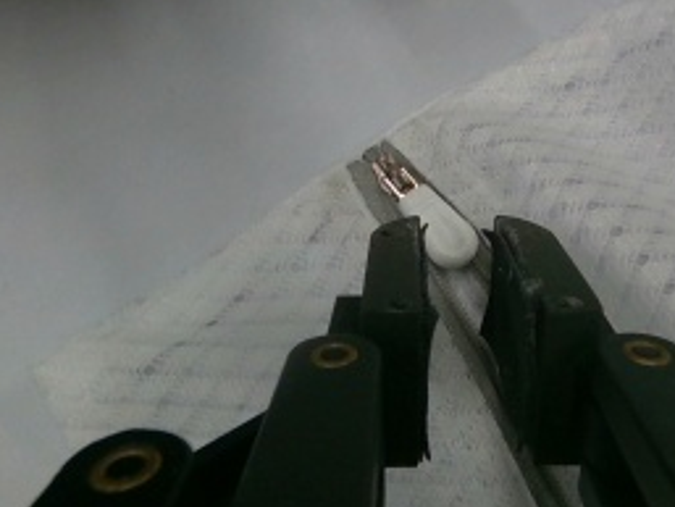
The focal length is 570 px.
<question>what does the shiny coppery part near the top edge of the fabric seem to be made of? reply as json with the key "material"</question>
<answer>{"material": "metal"}</answer>
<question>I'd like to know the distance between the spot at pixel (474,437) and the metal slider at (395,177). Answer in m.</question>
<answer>0.061 metres.</answer>
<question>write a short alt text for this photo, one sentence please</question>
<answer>a dark two-fingered gripper reaches for the pull tab of a zipper on a pale mesh pouch.</answer>
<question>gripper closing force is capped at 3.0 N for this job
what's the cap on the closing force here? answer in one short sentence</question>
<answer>the closing force is capped at 3.0 N.</answer>
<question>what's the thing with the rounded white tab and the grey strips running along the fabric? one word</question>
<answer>zipper</answer>
